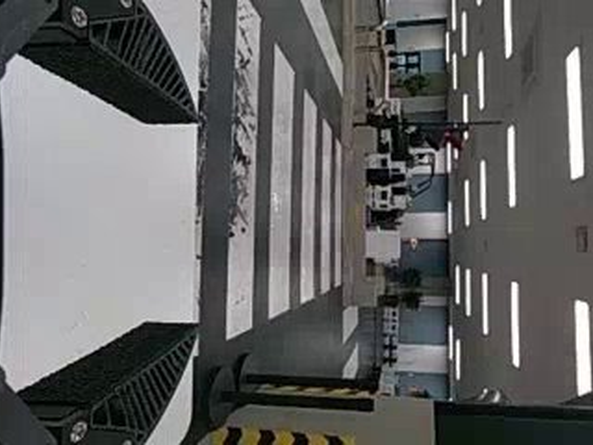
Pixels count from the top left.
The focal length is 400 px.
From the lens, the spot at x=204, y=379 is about 2.23 m away.
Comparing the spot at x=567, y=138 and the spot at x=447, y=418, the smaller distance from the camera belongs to the spot at x=447, y=418.
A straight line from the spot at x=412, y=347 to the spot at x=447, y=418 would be 13.68 m long.
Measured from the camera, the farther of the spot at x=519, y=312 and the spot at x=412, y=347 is the spot at x=412, y=347.
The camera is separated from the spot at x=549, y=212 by 4.35 m.
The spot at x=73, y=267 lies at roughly 0.43 m from the camera.
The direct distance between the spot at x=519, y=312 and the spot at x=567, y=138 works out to 2.77 m.
